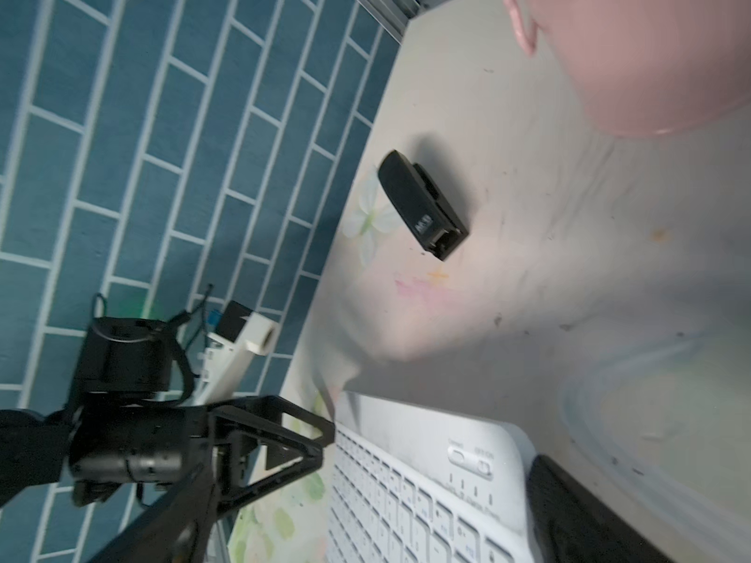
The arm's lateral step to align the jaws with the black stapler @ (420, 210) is 4.3 cm right.
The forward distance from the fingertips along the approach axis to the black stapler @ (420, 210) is 18.4 cm.
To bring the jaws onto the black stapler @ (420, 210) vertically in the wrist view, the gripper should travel 3.0 cm up.
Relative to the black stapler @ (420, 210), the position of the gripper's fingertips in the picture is lower.
